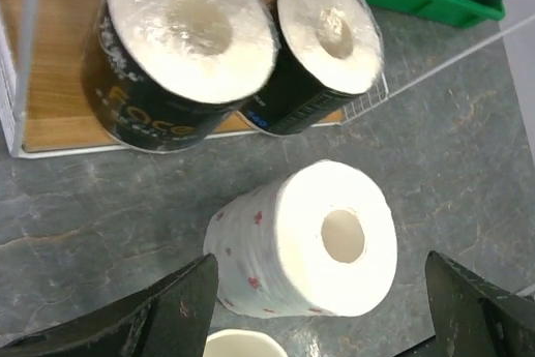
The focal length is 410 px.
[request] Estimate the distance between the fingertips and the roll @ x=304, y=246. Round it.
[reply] My estimate: 11 cm.
